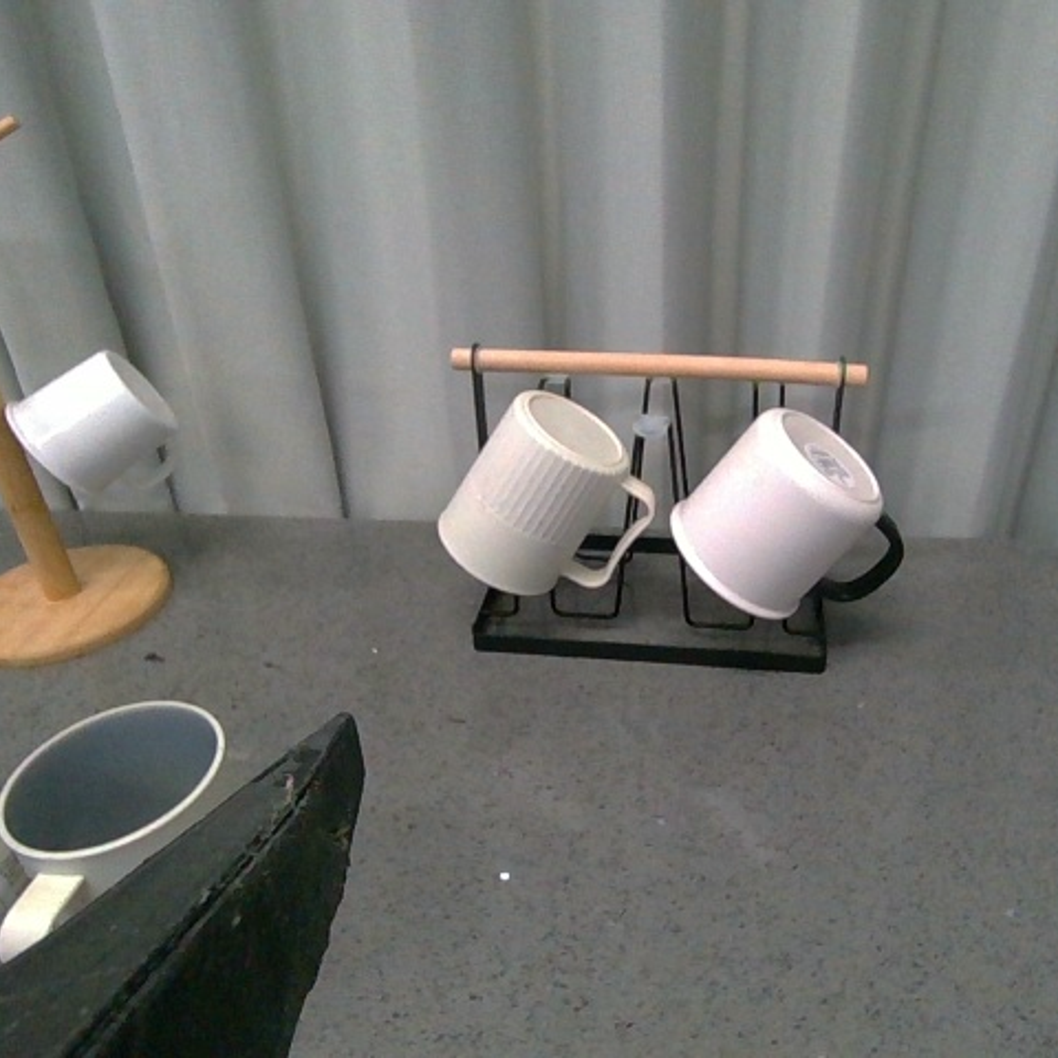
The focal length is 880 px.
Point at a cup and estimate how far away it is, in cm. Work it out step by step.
Position in the image: (552, 463)
Opposite edges: (499, 590), (605, 424)
Size in the image = √((605 − 499)² + (590 − 424)²) = 197 px
True size ≈ 11.6 cm
Depth = focal length × true size / size in the image = 880 × 11.6 / 197 = 51.8 cm
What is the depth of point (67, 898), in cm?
31.5
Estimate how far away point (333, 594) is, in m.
0.62
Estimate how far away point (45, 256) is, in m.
0.60
